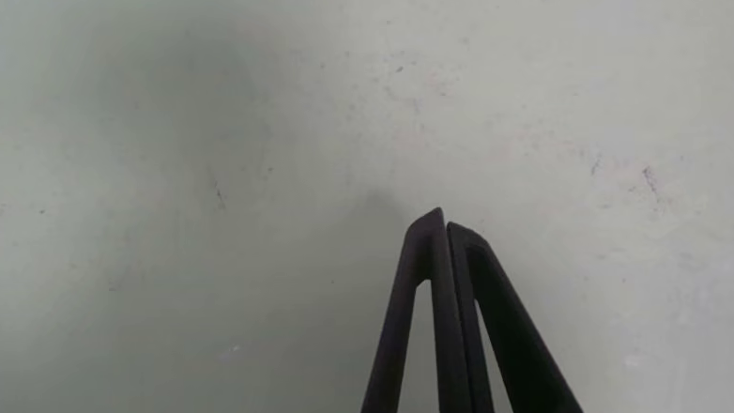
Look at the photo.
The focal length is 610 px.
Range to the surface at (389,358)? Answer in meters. 0.089 m.
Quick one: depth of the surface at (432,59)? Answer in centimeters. 16.2 cm.
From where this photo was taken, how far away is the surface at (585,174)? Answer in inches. 6.1 in.
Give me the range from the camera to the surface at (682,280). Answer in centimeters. 14.8 cm.
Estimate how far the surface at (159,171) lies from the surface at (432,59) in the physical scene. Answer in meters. 0.078 m.
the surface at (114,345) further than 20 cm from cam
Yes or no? No.
